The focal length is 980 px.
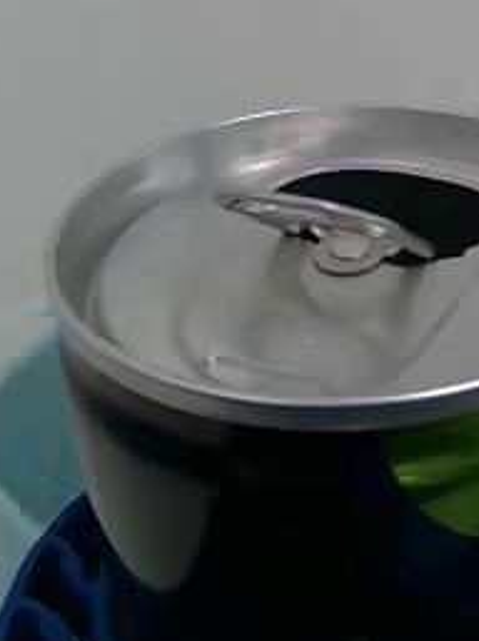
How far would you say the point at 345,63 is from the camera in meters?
0.374

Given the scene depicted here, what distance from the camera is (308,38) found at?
1.204 feet

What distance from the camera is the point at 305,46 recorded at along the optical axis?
0.368 metres

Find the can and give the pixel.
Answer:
(348,460)

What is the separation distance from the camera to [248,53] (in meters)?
0.365
